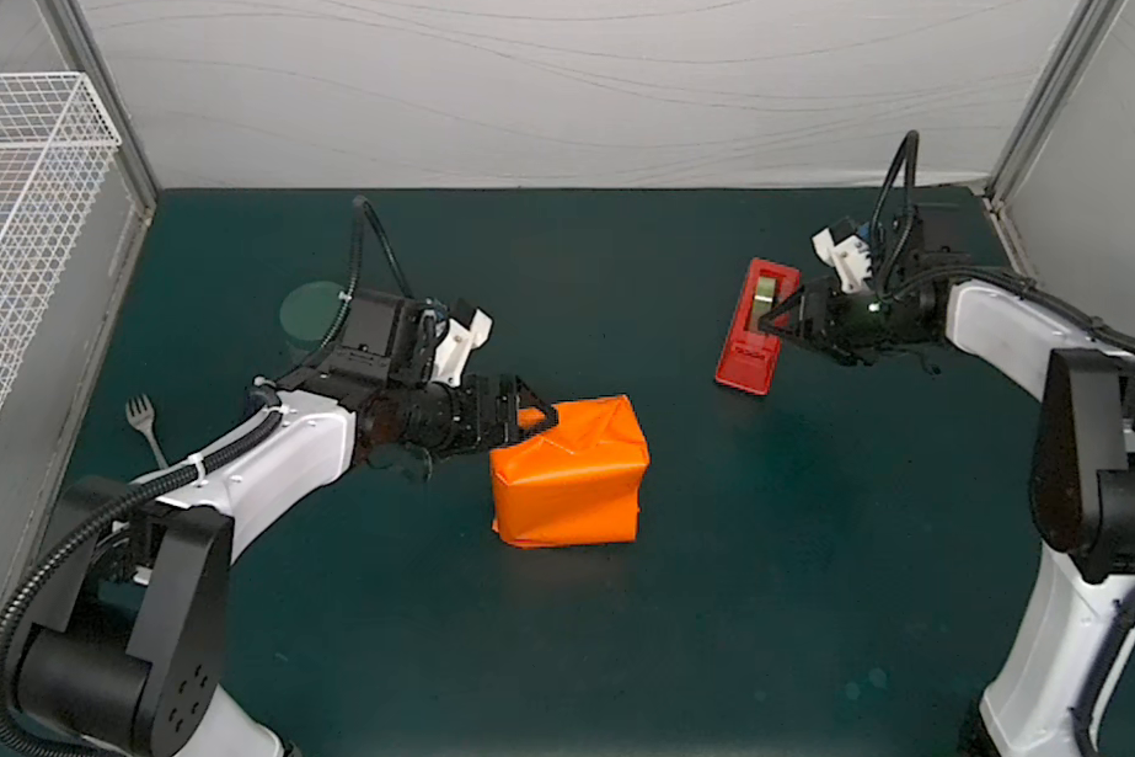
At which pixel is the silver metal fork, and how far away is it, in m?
(140, 412), 0.999 m
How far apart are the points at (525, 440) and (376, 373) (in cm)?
15.7
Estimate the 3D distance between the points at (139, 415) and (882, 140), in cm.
100.2
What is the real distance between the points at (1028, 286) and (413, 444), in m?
0.514
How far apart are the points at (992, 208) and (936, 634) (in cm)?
65.1
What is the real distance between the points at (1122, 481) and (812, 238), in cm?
47.9
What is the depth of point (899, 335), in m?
0.866
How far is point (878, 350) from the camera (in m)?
0.881
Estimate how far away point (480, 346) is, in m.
0.865
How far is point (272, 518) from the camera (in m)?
0.578
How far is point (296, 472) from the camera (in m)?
0.583
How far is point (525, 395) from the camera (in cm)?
82.1
